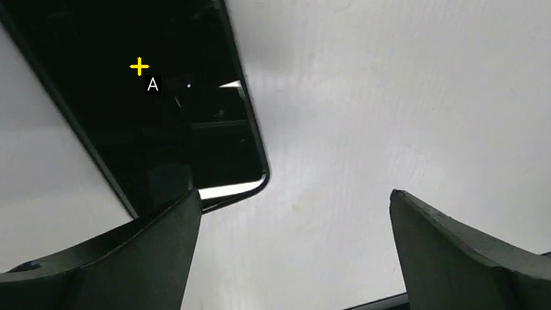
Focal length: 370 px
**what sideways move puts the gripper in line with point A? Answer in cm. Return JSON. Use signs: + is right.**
{"right_cm": -6.3}

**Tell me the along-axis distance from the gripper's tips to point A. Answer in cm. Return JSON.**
{"answer_cm": 3.8}

